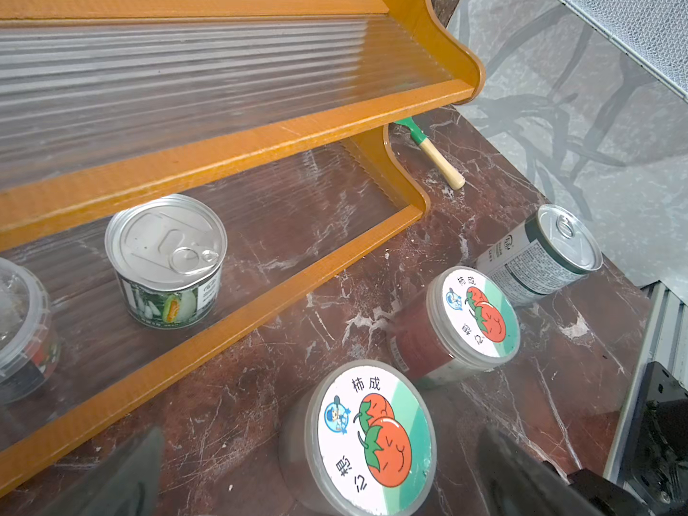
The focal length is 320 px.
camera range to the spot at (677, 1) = 19.6 inches
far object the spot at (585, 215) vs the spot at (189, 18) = the spot at (585, 215)
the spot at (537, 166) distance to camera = 27.4 inches
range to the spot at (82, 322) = 9.0 inches
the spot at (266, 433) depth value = 9.7 inches
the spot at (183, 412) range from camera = 9.0 inches
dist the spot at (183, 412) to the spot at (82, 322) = 3.9 inches
